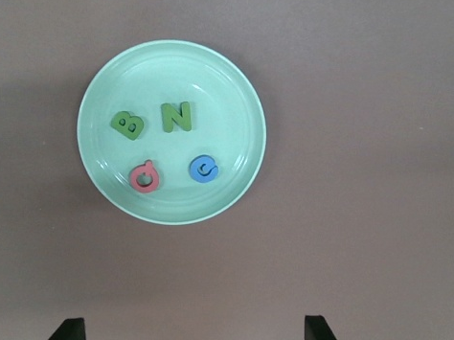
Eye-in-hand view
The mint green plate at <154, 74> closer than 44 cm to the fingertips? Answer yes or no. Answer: Yes
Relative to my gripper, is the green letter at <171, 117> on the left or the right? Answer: The lateral correction needed for the green letter at <171, 117> is to the left.
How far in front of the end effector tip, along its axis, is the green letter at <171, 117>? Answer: Only counting the approach direction, the green letter at <171, 117> is forward of the fingertip plane by 25.0 cm.
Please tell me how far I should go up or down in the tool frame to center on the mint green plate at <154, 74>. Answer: The TCP, moving up or down in the gripper frame to center on the mint green plate at <154, 74>, needs to go 15.2 cm up.
